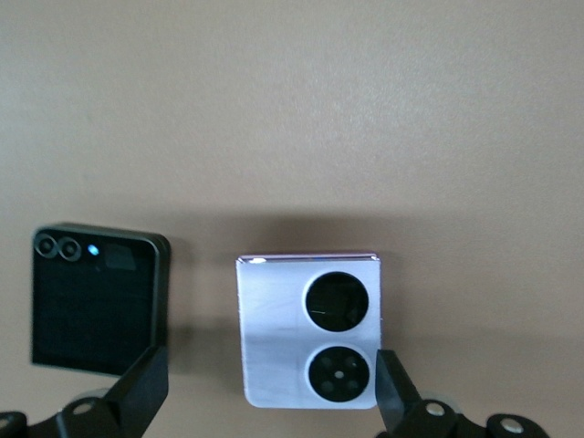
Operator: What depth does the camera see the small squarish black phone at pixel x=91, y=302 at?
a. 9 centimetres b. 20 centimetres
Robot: b
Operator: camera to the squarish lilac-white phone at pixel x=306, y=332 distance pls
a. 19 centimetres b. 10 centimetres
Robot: a
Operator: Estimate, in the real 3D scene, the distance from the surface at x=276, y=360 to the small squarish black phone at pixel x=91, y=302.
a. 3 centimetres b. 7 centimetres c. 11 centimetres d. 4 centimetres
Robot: c
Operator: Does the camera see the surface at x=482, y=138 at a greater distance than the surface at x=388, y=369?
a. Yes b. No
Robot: a
